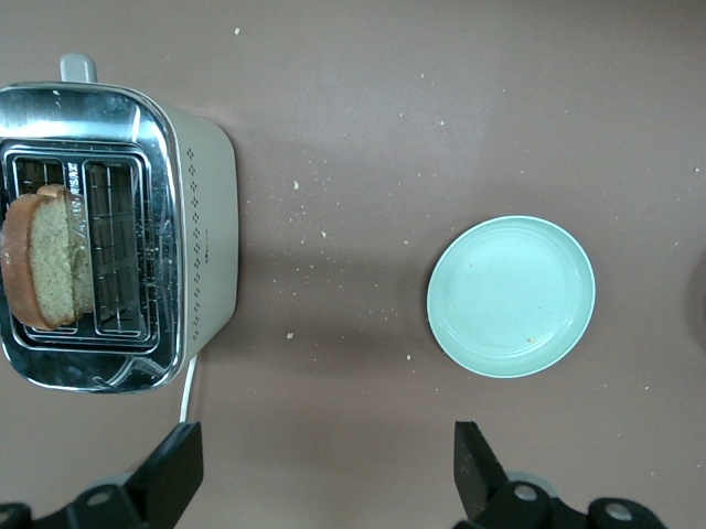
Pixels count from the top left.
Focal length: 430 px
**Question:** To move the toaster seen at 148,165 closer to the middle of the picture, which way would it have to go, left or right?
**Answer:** right

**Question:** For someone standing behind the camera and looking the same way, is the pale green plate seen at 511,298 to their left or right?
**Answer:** right

